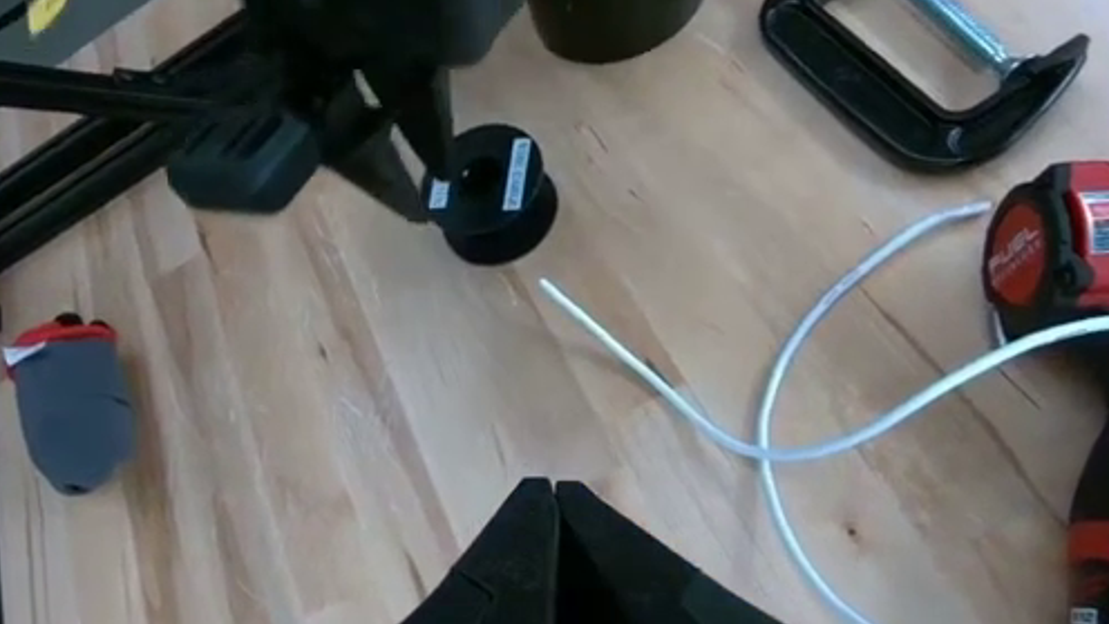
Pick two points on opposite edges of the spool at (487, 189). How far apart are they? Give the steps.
Actual size: about 7.6 cm
Endpoints: (463, 132), (517, 258)
Apparent size = sqrt((517 - 463)^2 + (258 - 132)^2) = 137 px
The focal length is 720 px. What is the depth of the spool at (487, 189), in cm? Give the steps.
Distance from the camera = focal length * actual size / apparent size = 720 * 7.6 / 137 = 39.9 cm
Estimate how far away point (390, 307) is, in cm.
41.0
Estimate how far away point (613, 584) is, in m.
0.071
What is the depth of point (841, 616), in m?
0.281
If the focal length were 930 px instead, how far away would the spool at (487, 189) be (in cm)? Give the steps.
Distance from the camera = focal length * actual size / apparent size = 930 * 7.6 / 137 = 51.6 cm
